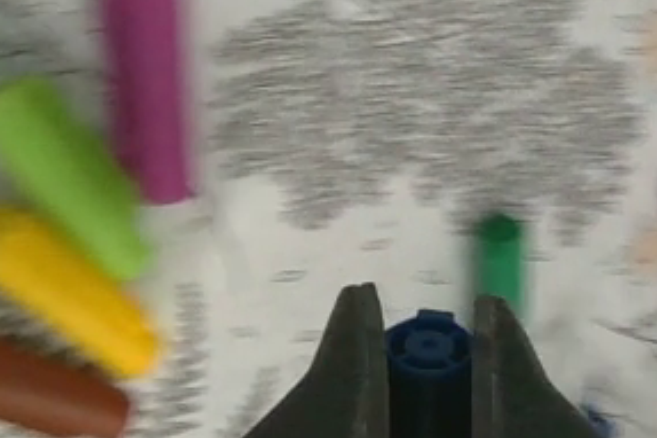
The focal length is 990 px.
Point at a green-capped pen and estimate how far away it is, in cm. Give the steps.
Pixel: (56, 159)
Edges: (33, 203), (104, 145)
Apparent size = √((104 − 33)² + (203 − 145)²) = 92 px
Physical size ≈ 1.5 cm
Depth = focal length × physical size ÷ apparent size = 990 × 1.5 ÷ 92 = 16.1 cm
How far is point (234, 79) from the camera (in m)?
0.19
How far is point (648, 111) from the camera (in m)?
0.26
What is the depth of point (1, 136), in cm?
15.7
